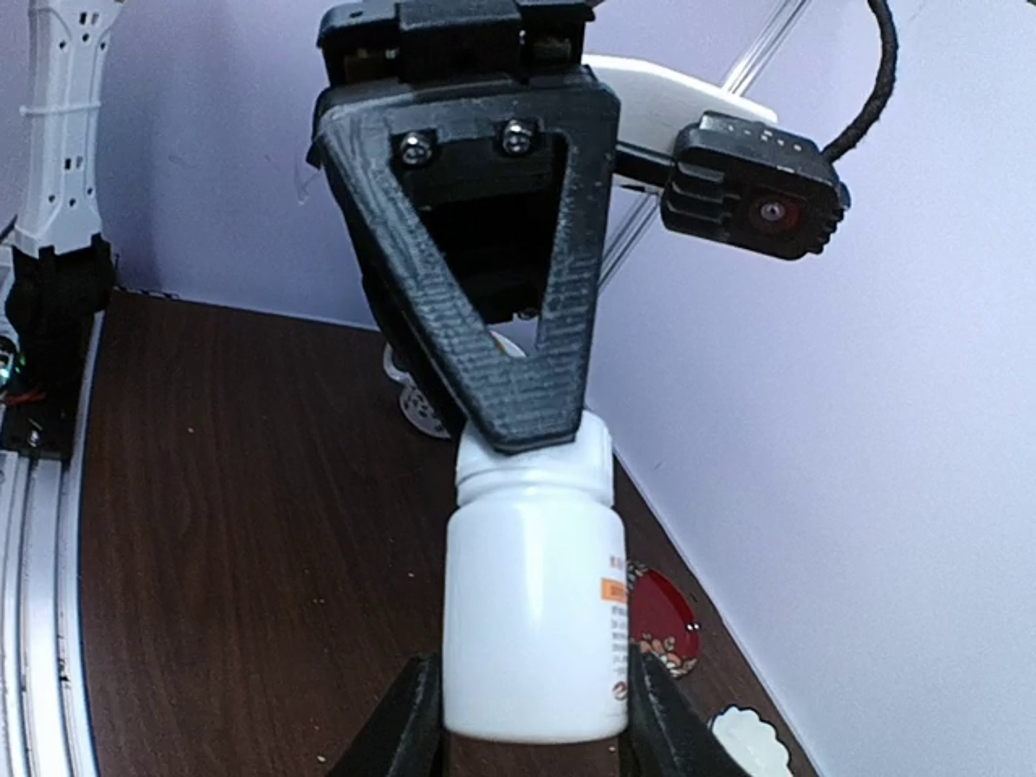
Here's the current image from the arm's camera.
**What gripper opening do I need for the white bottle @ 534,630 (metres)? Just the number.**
0.030

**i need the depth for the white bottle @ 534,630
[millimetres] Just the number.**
77

